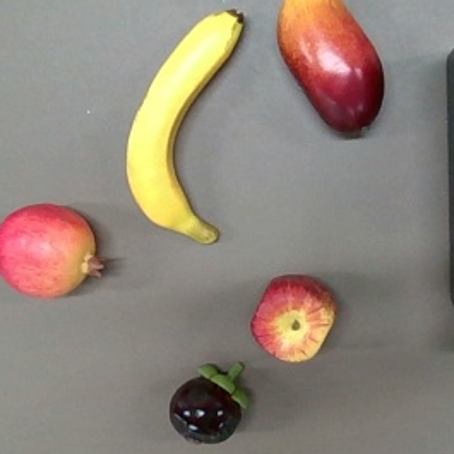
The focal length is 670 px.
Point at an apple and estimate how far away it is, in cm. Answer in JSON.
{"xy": [293, 319], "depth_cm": 52.8}
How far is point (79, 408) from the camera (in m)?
0.614
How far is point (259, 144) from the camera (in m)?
0.564
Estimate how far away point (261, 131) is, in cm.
56.2
